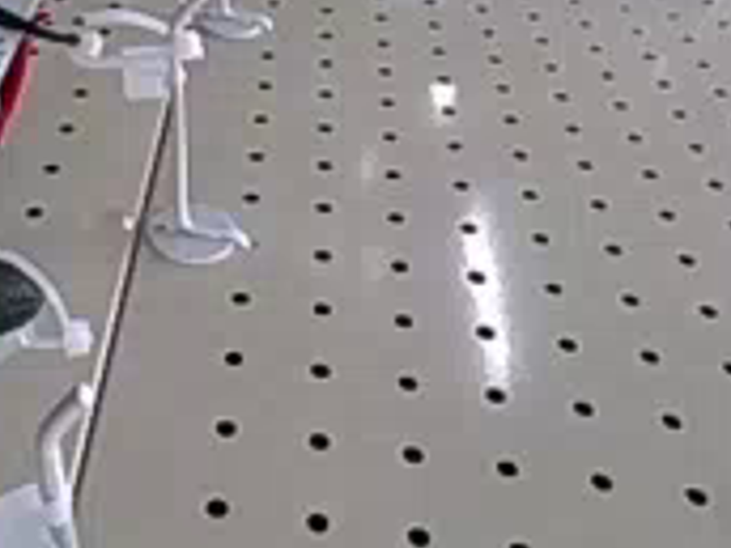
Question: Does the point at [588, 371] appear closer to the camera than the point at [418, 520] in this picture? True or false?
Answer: False

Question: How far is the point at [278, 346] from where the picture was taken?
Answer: Estimated at 12.3 in.

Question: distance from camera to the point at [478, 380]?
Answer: 12.7 in.

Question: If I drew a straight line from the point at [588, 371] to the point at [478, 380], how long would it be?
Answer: My estimate is 1.6 in.

